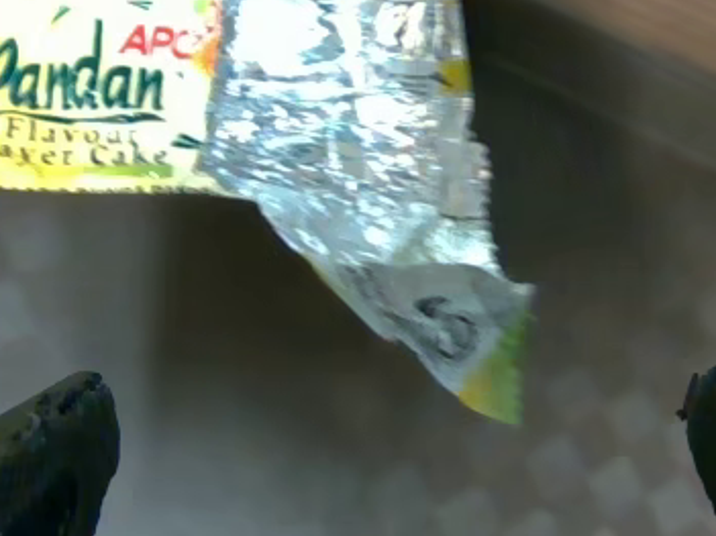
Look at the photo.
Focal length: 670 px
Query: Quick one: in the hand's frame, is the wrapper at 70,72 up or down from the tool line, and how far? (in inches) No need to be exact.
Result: 1 inch up.
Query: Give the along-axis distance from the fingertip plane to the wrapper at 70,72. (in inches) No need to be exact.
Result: 3 inches.
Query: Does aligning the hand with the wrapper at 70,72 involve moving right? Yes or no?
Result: No.
